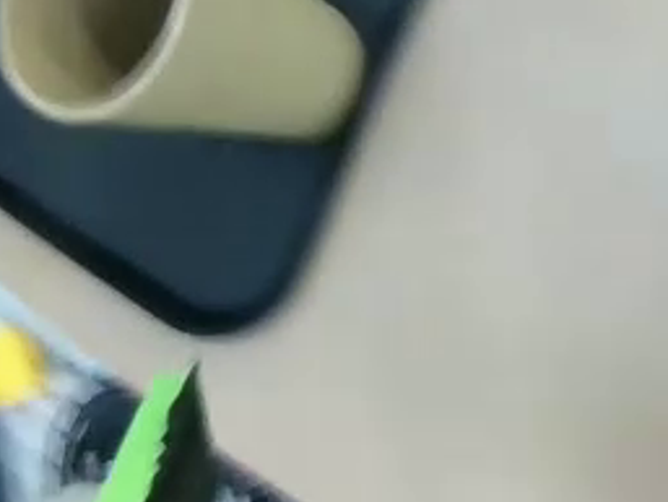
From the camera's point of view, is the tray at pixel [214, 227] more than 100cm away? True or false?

false

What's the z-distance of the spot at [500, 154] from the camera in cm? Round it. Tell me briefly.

41cm from the camera.

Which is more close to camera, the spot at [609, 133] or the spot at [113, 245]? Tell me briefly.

Closer: the spot at [609, 133]

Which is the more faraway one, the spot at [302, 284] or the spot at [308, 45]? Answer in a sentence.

I'd go with the spot at [302, 284].

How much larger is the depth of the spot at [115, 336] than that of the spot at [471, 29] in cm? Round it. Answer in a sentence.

The gap is 9cm.

